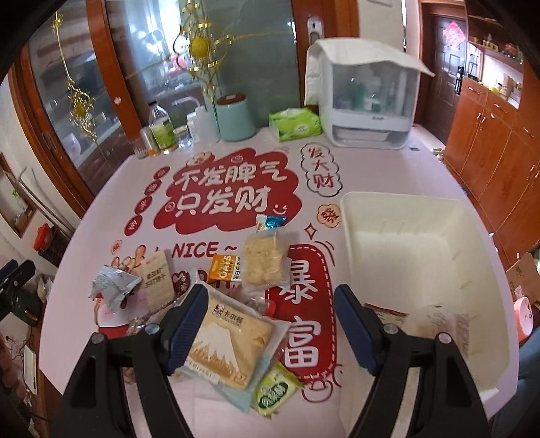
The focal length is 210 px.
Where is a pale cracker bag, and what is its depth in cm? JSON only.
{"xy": [265, 259], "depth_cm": 25.6}
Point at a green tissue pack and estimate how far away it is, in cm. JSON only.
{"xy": [295, 122], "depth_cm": 49.0}
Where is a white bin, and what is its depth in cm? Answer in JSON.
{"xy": [418, 215], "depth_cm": 26.8}
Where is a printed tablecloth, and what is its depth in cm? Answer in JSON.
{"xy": [236, 161], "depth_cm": 48.8}
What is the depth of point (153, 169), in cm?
54.0
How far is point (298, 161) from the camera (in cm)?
46.1
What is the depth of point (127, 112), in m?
0.517
